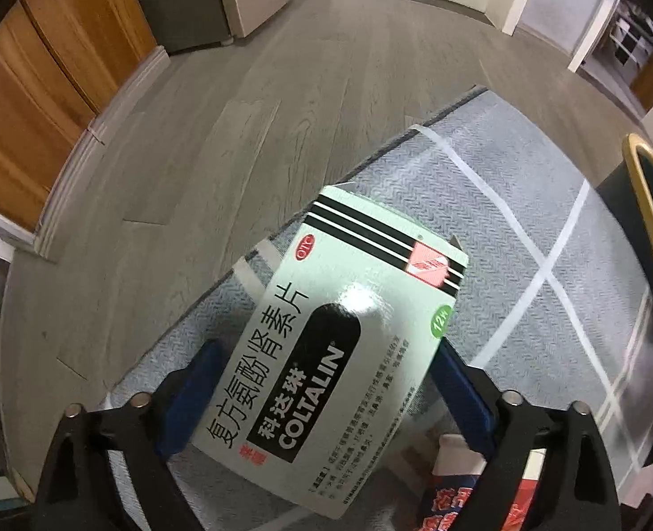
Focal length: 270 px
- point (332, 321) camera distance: 9.8 centimeters
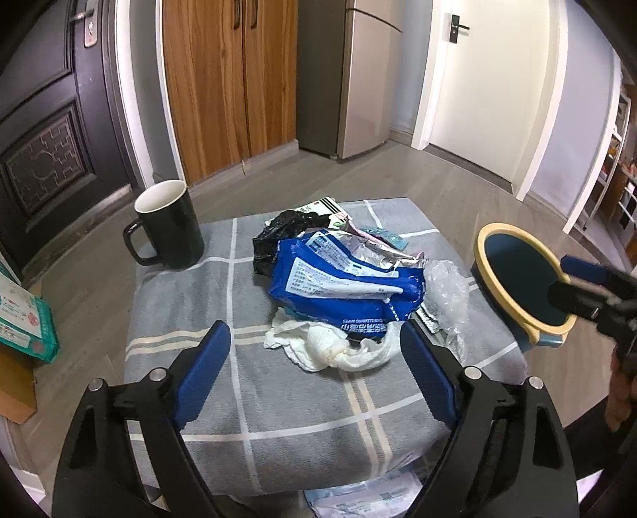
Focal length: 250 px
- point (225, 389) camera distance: 21.9 centimeters
